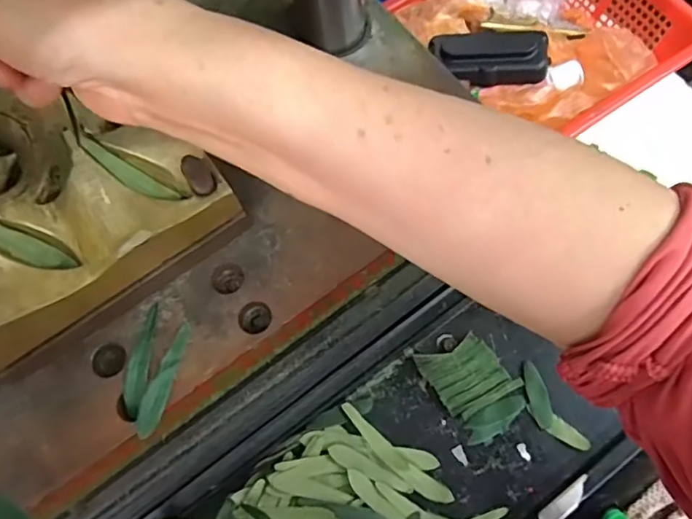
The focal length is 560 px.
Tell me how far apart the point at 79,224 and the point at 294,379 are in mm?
182

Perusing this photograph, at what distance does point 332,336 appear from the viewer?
399 mm

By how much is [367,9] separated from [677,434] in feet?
1.163

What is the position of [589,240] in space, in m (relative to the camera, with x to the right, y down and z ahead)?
(0.084, -0.007, 0.190)

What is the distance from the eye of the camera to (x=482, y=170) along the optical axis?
192mm

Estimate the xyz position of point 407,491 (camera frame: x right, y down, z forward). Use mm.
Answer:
(47, 178, 429)

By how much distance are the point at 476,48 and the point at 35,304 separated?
41.1 centimetres

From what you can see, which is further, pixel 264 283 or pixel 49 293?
pixel 264 283

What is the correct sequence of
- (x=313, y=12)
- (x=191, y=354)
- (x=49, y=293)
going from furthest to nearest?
(x=313, y=12) → (x=191, y=354) → (x=49, y=293)

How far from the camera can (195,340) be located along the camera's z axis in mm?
345

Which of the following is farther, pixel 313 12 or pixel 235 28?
pixel 313 12

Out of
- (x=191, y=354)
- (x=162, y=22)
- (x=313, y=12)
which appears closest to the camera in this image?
(x=162, y=22)

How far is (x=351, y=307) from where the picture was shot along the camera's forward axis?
396 mm

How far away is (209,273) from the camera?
14.04 inches

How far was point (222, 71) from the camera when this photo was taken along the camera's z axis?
0.186 m

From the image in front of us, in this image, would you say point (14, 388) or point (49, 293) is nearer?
point (49, 293)

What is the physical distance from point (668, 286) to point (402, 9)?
45.3cm

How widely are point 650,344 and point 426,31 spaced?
41.3 cm

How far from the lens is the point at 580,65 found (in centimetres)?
50.7

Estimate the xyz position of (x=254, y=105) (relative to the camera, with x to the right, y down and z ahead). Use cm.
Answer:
(-3.1, -5.2, 19.1)

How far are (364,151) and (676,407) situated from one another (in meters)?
0.139

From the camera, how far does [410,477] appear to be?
1.421 ft

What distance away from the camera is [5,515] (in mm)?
318
